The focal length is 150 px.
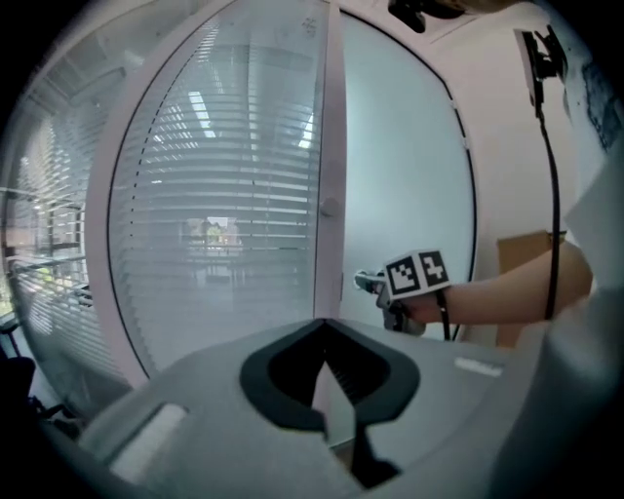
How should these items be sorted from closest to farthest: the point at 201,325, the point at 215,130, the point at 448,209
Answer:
the point at 215,130, the point at 201,325, the point at 448,209

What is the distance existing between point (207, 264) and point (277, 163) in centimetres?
19.1

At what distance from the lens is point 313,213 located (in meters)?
0.241

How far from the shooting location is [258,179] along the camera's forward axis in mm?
204

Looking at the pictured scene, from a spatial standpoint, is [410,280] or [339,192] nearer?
[410,280]

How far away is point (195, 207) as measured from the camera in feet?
0.576

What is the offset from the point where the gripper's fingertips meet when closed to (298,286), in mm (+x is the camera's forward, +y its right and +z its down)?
(135, -38, 14)

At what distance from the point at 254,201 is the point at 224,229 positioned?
6.2cm

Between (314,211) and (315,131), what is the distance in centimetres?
15.0

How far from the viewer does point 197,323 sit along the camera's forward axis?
189mm

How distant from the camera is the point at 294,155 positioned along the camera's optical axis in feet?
0.717

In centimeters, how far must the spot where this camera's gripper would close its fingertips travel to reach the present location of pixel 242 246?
16.4

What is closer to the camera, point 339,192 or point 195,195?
point 195,195

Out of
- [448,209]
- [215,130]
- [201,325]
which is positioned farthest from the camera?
[448,209]

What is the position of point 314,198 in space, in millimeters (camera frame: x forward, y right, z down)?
(238, -3, -81)

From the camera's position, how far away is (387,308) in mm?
232

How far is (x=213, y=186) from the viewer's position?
18.1 cm

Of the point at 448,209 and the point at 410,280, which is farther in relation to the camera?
the point at 448,209

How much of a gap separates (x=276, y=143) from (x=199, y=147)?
0.123 m

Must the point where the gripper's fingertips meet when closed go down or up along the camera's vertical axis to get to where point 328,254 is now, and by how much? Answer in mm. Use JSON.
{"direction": "up", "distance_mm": 39}

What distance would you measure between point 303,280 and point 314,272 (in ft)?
0.075

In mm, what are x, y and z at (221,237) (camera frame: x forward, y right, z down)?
(195, -140, -14)

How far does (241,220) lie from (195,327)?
20.1cm

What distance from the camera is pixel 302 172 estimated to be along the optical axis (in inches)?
8.92

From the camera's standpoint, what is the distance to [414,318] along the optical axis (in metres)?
0.217

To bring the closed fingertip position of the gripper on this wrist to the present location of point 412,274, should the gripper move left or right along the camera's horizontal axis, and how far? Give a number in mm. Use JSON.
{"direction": "right", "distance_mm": 142}

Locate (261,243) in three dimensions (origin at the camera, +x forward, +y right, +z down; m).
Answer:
(0.217, -0.084, -0.005)
